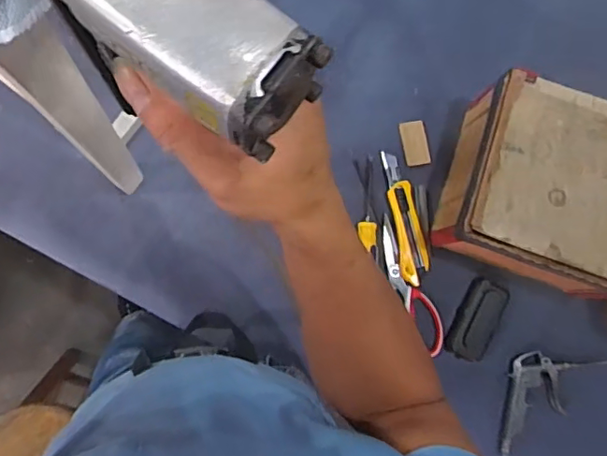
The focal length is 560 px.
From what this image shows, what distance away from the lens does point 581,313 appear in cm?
77.3

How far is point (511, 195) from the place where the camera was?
0.659m

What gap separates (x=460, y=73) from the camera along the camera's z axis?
0.807m

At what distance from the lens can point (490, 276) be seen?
767mm

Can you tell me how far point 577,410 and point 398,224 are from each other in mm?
335

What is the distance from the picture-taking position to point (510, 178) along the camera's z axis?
0.660 meters

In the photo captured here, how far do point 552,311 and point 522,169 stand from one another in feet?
0.743

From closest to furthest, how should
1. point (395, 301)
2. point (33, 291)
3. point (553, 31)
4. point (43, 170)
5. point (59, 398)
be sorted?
point (395, 301) → point (43, 170) → point (553, 31) → point (59, 398) → point (33, 291)

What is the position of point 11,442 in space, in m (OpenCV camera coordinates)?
(-0.530, 0.389, 0.993)

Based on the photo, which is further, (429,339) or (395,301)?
(429,339)

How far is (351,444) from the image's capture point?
1.244 feet

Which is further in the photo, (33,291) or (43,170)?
(33,291)

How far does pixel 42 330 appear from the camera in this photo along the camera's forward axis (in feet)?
4.749

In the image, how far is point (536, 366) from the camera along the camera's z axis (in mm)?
762

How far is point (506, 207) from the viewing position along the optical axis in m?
0.659

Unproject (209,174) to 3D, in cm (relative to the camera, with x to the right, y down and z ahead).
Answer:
(-4.3, -2.4, 25.0)

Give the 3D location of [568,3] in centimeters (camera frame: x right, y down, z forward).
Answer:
(37.3, -31.8, 80.4)

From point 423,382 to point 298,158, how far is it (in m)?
0.208

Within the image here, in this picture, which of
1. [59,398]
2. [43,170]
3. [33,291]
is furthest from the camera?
[33,291]

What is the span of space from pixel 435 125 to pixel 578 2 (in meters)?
0.264

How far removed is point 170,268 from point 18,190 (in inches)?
9.03

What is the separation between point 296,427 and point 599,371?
1.720 feet
